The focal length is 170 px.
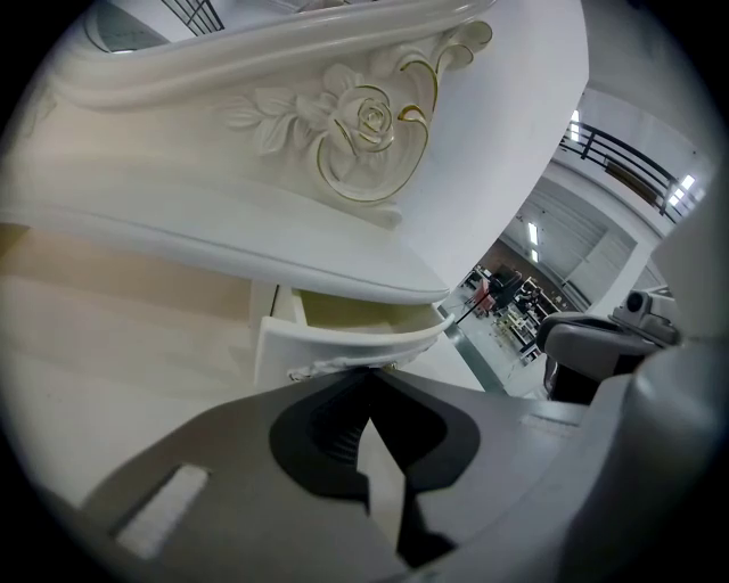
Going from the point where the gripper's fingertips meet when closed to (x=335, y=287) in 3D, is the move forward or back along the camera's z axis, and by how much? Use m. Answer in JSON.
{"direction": "back", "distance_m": 0.020}

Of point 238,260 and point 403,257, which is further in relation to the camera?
point 403,257

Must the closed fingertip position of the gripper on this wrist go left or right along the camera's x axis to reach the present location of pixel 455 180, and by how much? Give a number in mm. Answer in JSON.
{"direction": "right", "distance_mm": 165}

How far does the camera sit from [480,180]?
31.3 centimetres

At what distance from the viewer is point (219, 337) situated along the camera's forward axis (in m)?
0.11

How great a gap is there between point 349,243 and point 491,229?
0.58 meters

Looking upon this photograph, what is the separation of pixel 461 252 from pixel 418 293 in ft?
1.49

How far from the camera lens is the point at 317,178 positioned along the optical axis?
152 millimetres

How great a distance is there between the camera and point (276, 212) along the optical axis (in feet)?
0.35

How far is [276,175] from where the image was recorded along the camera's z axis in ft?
0.45

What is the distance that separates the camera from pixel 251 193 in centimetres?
11.1

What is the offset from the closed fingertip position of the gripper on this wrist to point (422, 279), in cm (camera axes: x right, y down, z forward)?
(4.2, -6.0, 4.5)

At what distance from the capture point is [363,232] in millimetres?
171

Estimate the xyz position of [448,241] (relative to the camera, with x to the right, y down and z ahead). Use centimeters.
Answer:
(21.0, -11.9, 42.0)

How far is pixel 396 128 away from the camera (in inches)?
5.62

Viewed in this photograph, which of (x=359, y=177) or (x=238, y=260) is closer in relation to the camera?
(x=238, y=260)

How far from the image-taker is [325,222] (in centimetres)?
13.7

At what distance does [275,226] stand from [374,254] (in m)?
0.08

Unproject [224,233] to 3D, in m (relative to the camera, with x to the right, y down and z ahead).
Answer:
(-0.066, -0.025, 0.064)

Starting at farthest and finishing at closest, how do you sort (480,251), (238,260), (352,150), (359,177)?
1. (480,251)
2. (359,177)
3. (352,150)
4. (238,260)

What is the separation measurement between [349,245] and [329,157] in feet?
0.32

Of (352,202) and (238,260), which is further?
(352,202)

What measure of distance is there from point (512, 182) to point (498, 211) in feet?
0.32

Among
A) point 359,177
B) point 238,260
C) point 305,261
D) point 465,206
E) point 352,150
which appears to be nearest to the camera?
point 238,260

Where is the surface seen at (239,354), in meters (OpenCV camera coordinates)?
(-0.100, 0.053, 0.111)

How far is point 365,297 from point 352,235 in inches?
2.74

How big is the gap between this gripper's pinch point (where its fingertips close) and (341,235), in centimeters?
10.2
